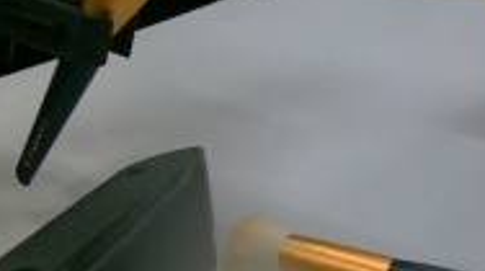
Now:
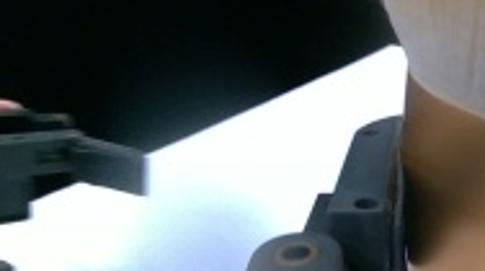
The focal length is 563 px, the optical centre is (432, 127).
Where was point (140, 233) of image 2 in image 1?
hidden
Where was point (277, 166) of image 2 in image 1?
[184, 51]
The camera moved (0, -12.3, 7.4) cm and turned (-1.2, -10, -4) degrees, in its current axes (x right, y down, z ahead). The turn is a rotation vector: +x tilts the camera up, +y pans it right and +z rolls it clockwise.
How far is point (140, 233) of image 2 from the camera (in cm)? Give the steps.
Match in image 1: hidden, so can't triangulate
Estimated depth ≈ 39.9 cm
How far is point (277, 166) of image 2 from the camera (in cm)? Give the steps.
Match in image 1: (184, 51)
Lens distortion: small
With the camera's turn undone = (184, 51) rotated by (1.2, 10, 4) degrees = (299, 31)
Shift in y = 31 - 166 = -135 px
Pixels from centre = 31 - 127 = -96 px
Depth = (focal length · move down - pixels from centre · move ahead) / shift = (563 · (-12.3) - (-96) · 7.4) / (-135) = (-6924.9 - (-710.4)) / (-135) = -6214.5 / (-135) = 46.0 cm
